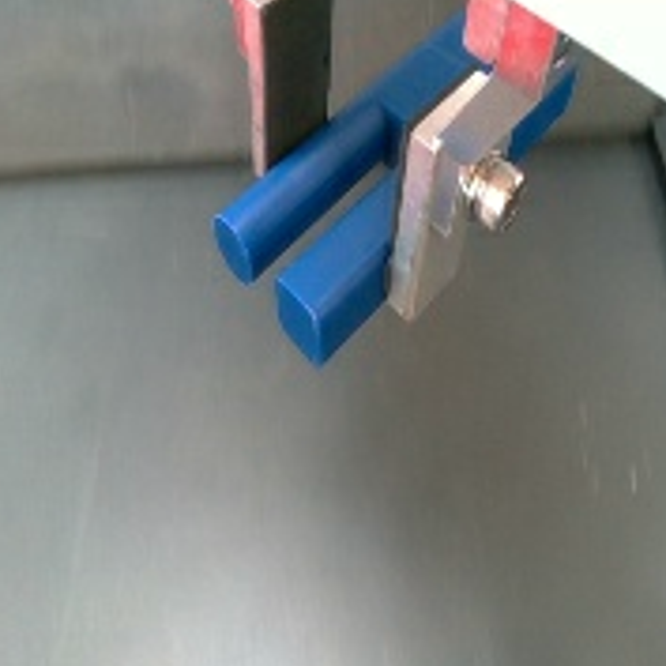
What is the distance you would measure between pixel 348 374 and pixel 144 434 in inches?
3.38

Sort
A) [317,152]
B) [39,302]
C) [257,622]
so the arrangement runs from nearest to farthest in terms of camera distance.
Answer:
[317,152] → [257,622] → [39,302]

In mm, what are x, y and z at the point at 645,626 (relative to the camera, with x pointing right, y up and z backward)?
(102, -72, -195)

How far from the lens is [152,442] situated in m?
0.238

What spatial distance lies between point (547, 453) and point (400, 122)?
0.116 meters

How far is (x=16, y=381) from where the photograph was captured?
0.257 meters

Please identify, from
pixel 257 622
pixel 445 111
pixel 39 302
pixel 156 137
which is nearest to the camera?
pixel 445 111

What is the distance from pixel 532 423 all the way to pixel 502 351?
2.7cm

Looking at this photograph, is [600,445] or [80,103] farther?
[80,103]

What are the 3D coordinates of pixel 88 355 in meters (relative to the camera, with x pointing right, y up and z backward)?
(-0.110, -0.008, -0.260)

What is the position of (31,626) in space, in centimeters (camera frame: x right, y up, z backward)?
(-10.9, -8.0, -20.9)

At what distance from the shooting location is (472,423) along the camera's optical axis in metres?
0.232

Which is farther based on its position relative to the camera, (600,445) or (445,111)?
(600,445)

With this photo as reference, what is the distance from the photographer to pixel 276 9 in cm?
13.4

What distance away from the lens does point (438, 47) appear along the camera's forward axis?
0.587 feet

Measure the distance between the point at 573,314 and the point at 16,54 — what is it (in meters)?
0.287

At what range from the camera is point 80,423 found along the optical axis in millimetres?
245

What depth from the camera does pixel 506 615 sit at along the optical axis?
200 millimetres

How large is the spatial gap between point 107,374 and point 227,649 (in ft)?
0.351

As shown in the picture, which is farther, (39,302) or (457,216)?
(39,302)

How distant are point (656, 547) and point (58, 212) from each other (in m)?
0.291

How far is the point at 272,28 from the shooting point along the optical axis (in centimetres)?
13.5

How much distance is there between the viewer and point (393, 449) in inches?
9.03
